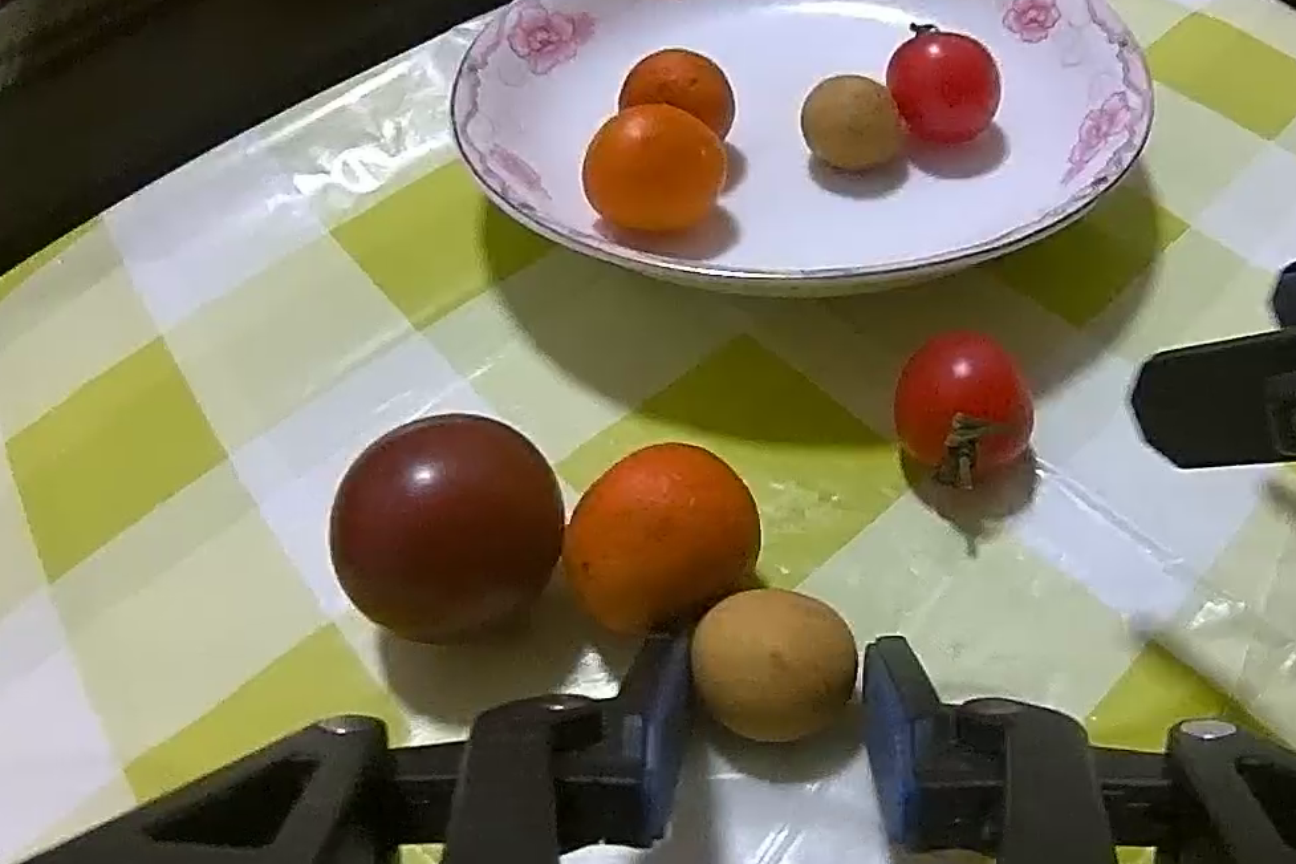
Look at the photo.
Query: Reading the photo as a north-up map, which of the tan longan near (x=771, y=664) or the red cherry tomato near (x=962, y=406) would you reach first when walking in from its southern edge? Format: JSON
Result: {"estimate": "the tan longan"}
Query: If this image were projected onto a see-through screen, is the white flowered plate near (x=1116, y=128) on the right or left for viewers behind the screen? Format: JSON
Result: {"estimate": "left"}
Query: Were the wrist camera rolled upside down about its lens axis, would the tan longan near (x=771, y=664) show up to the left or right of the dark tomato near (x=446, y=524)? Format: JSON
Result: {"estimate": "left"}
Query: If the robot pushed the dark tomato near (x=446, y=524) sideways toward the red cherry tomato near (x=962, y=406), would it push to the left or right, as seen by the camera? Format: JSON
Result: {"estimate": "right"}
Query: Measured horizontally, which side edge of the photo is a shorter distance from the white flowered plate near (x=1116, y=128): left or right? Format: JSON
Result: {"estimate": "right"}
